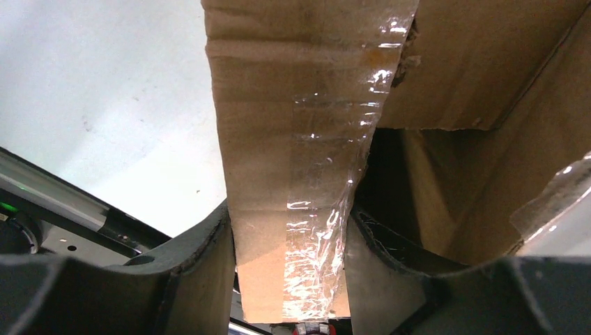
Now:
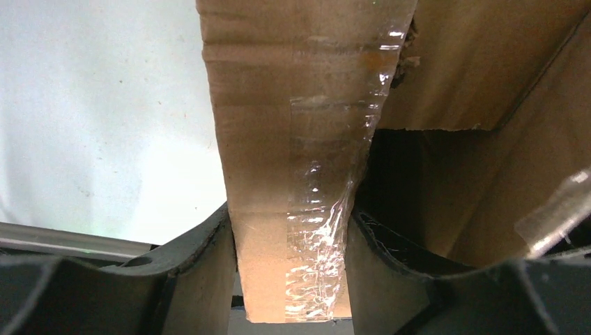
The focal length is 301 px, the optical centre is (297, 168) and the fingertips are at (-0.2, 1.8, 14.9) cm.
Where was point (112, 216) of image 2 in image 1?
[100, 163]
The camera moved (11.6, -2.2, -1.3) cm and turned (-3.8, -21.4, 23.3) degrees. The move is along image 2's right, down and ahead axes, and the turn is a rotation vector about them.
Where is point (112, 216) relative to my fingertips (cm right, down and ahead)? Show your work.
In image 1: (100, 163)
Lens distortion: small
With the camera's turn undone = (100, 163) rotated by (3.8, 21.4, -23.3) degrees = (240, 192)
Disparity in x = 240 - 112 = 128 px
Pixels from centre = 240 - 297 = -57 px
Depth = (focal length * move right - pixels from centre * move ahead) / disparity = (301 * 11.6 - (-57) * (-1.3)) / 128 = (3491.6 - 74.1) / 128 = 3417.5 / 128 = 26.7 cm
Right of the camera: about -16.6 cm
Down from the camera: about 4.3 cm
Offset = (right, down, depth) - fingertips = (-16.6, 4.3, 26.7) - (-0.2, 1.8, 14.9) = (-16.4, 2.5, 11.8) cm
Between the fingers? no
